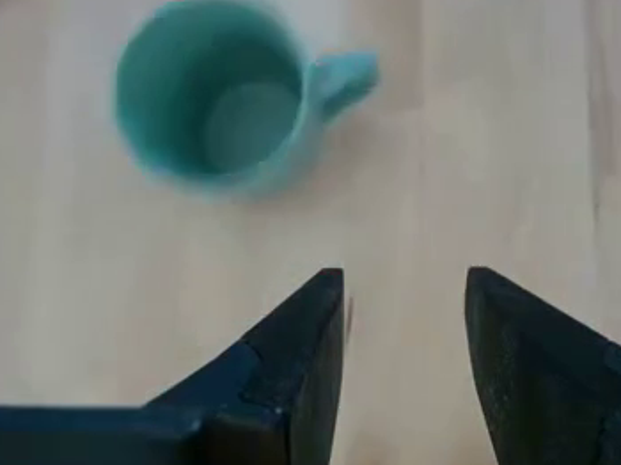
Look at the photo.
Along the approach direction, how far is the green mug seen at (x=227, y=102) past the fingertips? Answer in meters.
about 0.25 meters
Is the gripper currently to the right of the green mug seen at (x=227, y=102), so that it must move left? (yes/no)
yes
